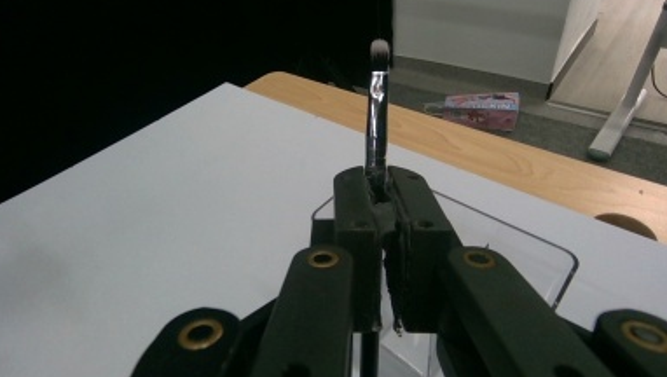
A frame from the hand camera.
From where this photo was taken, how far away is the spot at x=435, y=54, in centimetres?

about 176.2 cm

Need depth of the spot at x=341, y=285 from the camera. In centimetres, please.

about 6.5 cm

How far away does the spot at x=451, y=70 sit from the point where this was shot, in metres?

about 1.746 m

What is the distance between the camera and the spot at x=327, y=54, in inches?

about 61.4 in

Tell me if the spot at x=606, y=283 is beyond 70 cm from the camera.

no

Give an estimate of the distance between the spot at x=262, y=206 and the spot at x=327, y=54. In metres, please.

about 1.312 m

